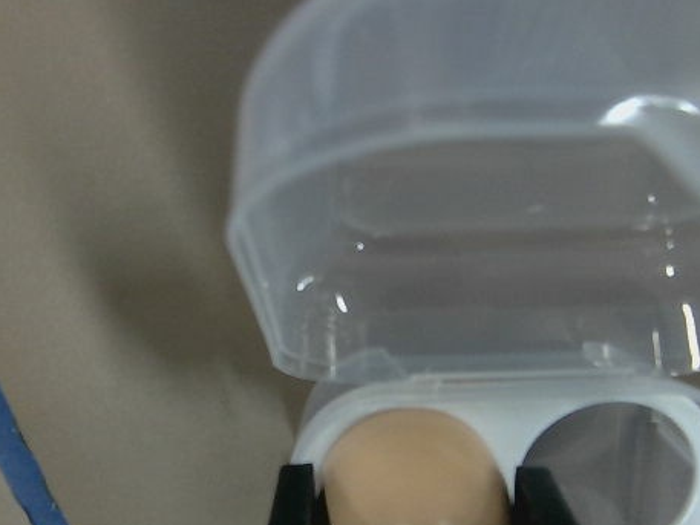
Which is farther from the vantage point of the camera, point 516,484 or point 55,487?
point 55,487

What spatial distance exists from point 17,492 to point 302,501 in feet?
0.34

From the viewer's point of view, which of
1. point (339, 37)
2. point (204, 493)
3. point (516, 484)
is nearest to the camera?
point (516, 484)

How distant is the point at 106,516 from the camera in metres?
0.20

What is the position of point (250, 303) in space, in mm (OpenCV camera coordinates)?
(-26, 11, 186)

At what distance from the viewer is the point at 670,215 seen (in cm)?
18.7

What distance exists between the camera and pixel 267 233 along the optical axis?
0.18 meters

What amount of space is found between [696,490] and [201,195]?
0.14 metres

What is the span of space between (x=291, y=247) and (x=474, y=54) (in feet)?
0.22

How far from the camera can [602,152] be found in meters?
0.18

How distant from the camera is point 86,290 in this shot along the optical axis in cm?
18.4

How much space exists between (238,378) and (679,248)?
0.12 metres

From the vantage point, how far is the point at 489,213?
182 millimetres

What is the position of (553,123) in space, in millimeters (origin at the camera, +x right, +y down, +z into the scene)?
(52, -35, 181)

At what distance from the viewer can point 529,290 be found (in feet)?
0.59

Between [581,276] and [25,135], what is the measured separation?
144 millimetres

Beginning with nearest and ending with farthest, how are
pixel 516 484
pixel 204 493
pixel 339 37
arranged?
pixel 516 484 → pixel 339 37 → pixel 204 493

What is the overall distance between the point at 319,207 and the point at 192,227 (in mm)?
33

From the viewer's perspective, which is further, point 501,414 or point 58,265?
point 58,265

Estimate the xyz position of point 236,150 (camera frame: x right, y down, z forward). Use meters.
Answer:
(-0.028, -0.028, 0.178)

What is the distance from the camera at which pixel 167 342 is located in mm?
187

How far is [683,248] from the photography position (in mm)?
189

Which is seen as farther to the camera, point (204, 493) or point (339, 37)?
point (204, 493)
